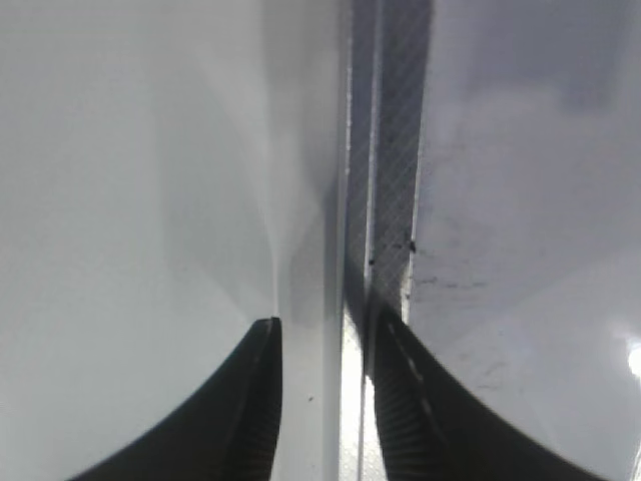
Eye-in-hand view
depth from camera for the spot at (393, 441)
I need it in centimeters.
around 9.9 cm
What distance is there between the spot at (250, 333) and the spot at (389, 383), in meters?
around 0.031 m
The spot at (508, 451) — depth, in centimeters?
around 6.7 cm
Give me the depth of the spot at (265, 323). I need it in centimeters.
around 11.2 cm
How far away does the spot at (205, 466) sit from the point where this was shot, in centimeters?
around 6.2 cm
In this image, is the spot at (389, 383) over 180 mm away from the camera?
nope
